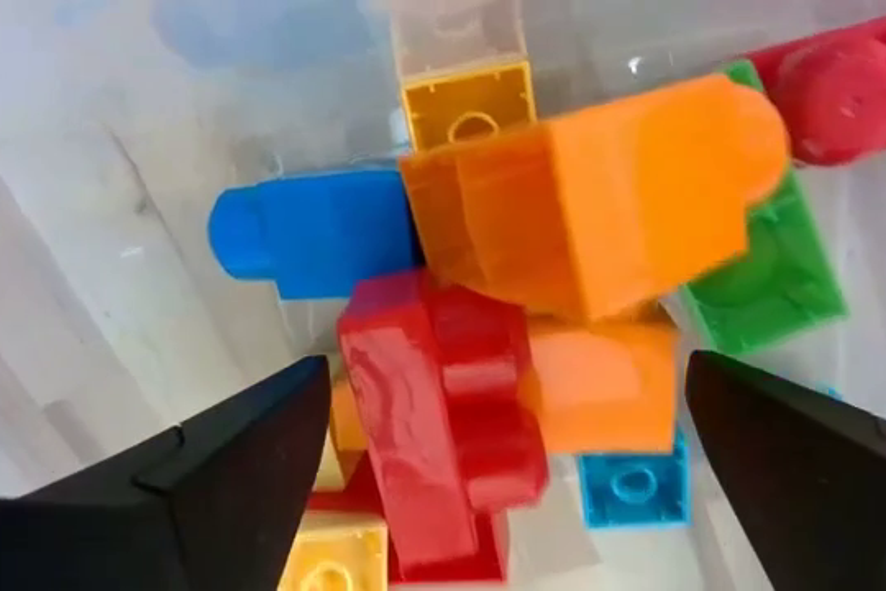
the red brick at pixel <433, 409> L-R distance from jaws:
left: 1.9 cm
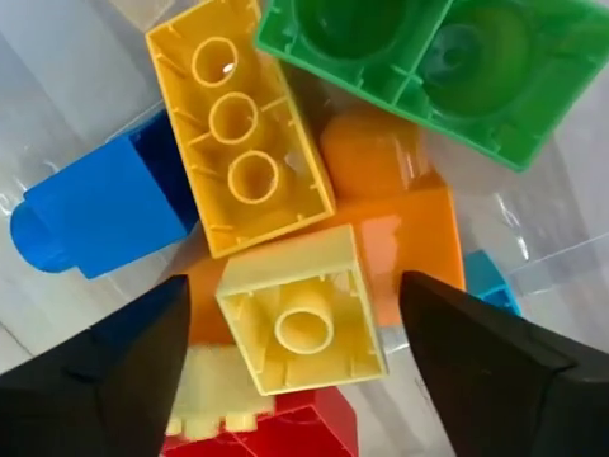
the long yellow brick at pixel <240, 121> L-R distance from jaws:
left: 1.7 cm
